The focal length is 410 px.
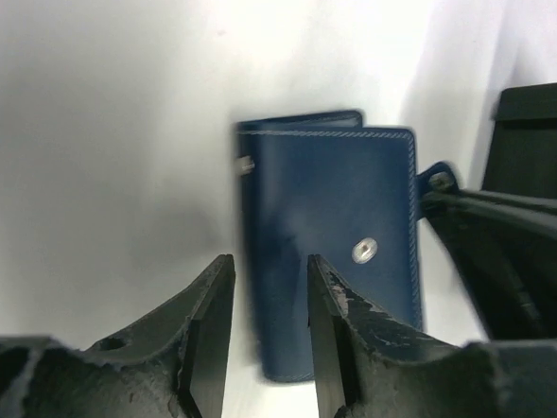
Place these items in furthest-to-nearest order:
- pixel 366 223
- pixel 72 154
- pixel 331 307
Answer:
pixel 366 223
pixel 72 154
pixel 331 307

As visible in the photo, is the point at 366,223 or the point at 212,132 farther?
the point at 366,223

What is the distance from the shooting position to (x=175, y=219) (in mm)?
144

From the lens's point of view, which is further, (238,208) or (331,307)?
(238,208)

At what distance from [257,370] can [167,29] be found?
5.51 inches

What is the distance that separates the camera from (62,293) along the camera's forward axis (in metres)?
0.121

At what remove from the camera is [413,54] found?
236 mm

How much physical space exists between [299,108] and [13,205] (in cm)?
11.5

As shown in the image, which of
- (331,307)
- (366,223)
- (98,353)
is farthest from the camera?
(366,223)

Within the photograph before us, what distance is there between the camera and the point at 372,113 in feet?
0.704

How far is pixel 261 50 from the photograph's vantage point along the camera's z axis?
0.531ft

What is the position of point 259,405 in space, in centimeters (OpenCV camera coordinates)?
(-0.9, 8.8, 18.1)

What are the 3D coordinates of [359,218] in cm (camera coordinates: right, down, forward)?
(3.4, 0.4, 17.1)

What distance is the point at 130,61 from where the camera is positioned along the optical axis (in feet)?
0.418

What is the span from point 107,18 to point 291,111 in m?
0.080

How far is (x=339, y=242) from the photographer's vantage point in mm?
169

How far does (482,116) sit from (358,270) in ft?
0.664

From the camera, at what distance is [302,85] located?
7.03 inches

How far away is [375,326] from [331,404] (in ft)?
0.074

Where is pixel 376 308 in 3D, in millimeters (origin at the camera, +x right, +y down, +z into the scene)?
(23, 23, 95)

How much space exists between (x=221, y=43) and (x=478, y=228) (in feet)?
0.426

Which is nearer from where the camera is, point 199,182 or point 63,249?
point 63,249

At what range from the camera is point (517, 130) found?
308mm
